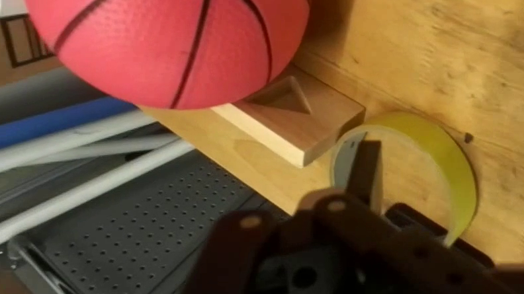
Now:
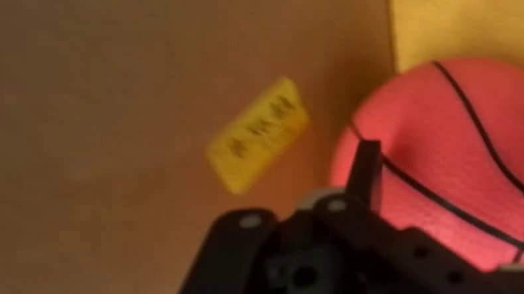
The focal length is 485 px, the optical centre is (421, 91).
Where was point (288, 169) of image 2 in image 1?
out of view
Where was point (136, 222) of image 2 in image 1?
out of view
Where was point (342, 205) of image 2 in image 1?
on the gripper
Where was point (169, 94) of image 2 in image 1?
out of view
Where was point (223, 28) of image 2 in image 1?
out of view
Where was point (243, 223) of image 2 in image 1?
on the gripper
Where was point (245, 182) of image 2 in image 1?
out of view
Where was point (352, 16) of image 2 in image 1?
out of view
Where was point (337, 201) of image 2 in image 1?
on the gripper
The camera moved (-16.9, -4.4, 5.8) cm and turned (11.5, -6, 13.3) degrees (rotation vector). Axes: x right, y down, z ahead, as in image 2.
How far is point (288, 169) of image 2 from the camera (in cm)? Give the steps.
In image 1: out of view, so can't triangulate
Depth by eye: about 21.3 cm
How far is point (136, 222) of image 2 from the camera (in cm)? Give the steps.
In image 1: out of view, so can't triangulate
Depth by eye: about 15.5 cm
